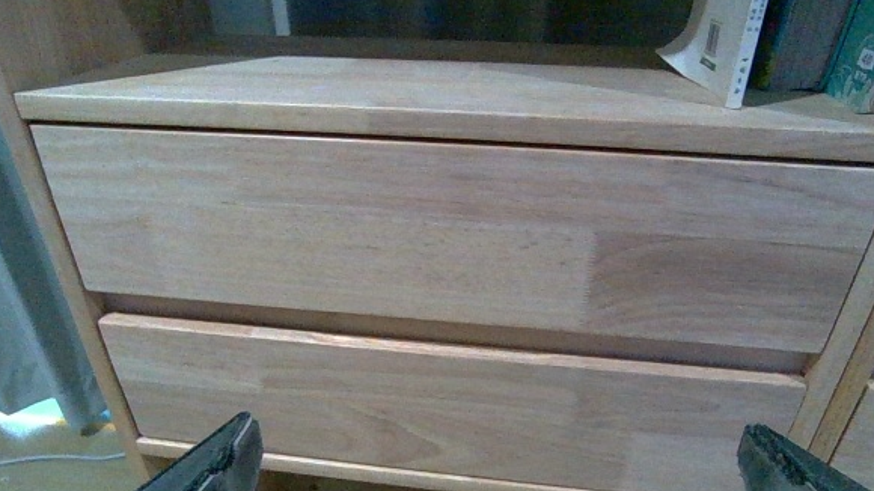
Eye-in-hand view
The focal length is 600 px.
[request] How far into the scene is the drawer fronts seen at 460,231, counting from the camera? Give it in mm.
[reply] Around 398 mm.
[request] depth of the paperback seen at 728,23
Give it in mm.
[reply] 382 mm.
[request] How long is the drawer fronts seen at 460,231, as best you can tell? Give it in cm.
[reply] About 54.8 cm.
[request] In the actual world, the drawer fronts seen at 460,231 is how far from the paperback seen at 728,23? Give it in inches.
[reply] My estimate is 8.5 in.
